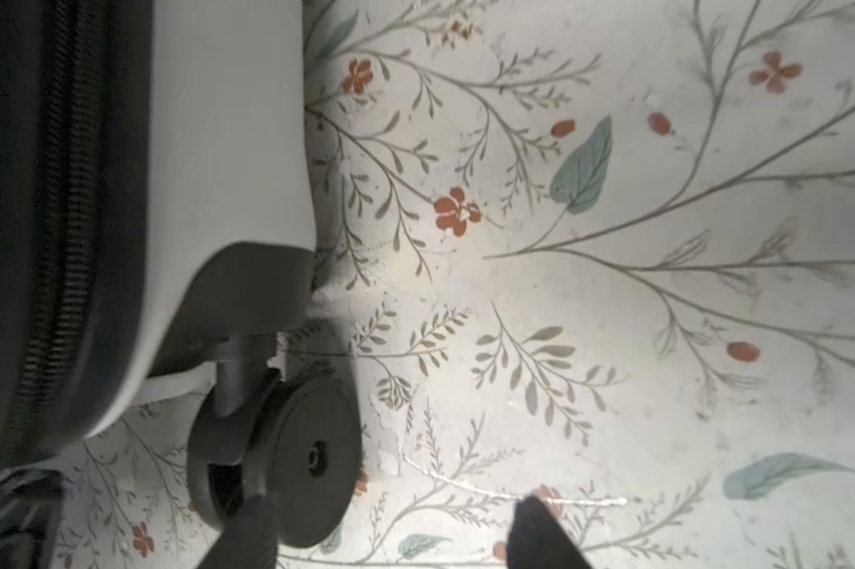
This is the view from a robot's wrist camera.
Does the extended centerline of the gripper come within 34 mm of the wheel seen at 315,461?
Nope
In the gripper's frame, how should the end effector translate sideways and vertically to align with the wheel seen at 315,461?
27 mm left / 68 mm down
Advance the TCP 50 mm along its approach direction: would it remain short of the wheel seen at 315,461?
Yep
